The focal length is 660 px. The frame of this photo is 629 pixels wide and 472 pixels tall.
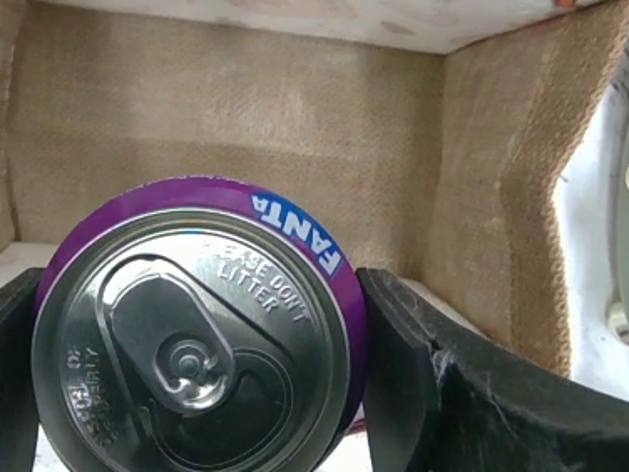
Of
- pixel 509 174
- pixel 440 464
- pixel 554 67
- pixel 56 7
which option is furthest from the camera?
pixel 56 7

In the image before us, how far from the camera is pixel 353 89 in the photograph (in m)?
0.324

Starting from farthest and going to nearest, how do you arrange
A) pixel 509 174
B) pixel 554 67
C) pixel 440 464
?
pixel 509 174 → pixel 554 67 → pixel 440 464

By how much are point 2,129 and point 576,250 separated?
0.294 m

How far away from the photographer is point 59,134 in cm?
30.9

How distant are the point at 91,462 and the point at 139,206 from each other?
0.146 ft

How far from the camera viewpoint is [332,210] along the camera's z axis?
0.332m

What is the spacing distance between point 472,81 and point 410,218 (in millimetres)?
83

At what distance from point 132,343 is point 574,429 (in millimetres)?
70

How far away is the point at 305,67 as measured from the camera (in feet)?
1.046

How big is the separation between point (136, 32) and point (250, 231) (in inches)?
9.00

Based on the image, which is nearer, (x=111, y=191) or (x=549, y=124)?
(x=549, y=124)

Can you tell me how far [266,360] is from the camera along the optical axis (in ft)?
0.369

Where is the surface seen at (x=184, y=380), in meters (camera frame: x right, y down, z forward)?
(-0.022, 0.024, 0.110)

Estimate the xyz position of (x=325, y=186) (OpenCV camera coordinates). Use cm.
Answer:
(0.5, -2.5, 33.0)

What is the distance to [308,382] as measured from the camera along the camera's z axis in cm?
11.4

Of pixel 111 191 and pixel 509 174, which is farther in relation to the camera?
pixel 111 191

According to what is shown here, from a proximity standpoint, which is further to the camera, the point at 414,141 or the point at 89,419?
the point at 414,141

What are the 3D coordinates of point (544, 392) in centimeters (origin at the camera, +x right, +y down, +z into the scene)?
(2.7, 1.9, 8.4)

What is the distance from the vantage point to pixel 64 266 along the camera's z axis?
0.108 meters

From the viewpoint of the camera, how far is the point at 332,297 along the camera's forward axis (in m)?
0.114

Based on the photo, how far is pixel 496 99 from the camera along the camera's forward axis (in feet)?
0.804

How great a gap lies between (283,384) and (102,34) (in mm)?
244
